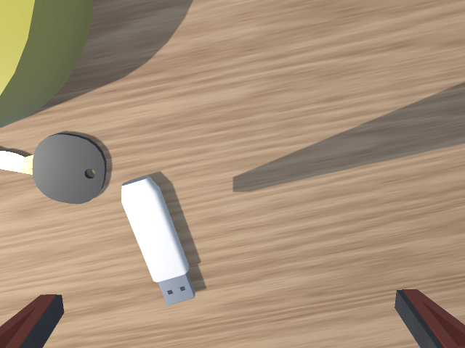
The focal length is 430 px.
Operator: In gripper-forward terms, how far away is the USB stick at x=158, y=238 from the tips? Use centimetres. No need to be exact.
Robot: Approx. 5cm
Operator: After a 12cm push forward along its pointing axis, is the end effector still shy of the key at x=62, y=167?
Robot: No
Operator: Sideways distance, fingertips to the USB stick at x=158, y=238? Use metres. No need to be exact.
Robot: Left by 0.03m
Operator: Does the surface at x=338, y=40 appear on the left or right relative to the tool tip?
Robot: Right
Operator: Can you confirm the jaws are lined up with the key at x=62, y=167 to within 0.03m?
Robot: No
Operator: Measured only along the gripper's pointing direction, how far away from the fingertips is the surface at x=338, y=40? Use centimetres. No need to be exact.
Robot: Approx. 6cm
